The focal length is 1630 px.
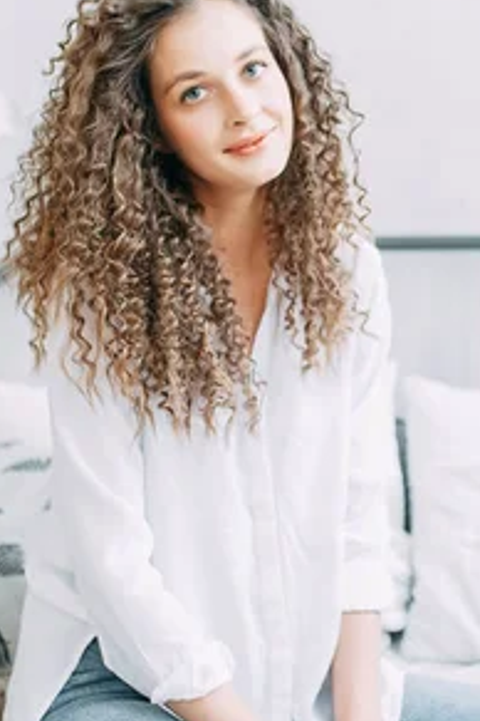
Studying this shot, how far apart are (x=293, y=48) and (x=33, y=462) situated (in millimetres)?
836

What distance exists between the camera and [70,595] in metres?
1.63

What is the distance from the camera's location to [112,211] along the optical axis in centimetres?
165

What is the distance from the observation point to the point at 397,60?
2476mm

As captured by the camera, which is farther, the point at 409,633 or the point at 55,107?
the point at 409,633

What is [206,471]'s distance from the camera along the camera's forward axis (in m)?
1.63

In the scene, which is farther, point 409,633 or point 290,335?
point 409,633

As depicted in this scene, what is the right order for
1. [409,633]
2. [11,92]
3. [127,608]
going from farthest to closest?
[11,92]
[409,633]
[127,608]

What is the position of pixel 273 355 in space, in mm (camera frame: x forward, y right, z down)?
(1678, 34, -5)

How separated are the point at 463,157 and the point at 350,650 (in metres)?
1.04

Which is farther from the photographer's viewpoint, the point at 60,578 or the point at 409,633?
the point at 409,633

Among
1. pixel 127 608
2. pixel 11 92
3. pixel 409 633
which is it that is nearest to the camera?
pixel 127 608

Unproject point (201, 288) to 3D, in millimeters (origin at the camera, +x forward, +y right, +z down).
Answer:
(1661, -39, -73)

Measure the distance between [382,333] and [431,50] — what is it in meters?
0.86

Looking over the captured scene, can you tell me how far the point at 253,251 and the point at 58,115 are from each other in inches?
9.8

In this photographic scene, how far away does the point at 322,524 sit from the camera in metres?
1.66

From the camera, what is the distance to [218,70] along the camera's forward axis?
5.28ft

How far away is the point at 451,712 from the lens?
1.67 m

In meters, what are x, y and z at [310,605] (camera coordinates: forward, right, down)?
(1.66, 0.07, 0.25)

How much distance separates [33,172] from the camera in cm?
176

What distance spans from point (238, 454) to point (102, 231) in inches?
10.3

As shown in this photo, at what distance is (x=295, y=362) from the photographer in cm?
167

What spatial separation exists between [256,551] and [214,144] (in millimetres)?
406
